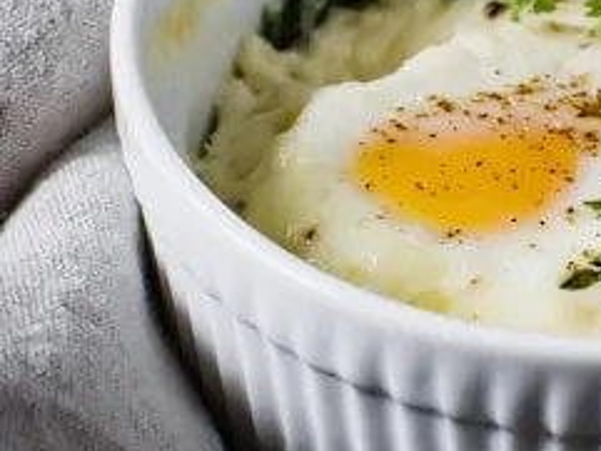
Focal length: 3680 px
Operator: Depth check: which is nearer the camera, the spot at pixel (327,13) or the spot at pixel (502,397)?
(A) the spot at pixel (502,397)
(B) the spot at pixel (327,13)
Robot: (A)
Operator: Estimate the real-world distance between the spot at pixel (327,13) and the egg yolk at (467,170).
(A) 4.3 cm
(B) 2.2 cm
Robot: (A)
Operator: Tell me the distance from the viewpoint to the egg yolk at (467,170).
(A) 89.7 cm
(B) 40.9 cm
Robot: (B)
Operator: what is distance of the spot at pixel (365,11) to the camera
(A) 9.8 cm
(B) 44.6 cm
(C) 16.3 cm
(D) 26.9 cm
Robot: (B)
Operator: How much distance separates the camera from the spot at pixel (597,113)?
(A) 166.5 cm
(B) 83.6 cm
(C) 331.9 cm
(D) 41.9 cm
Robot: (D)
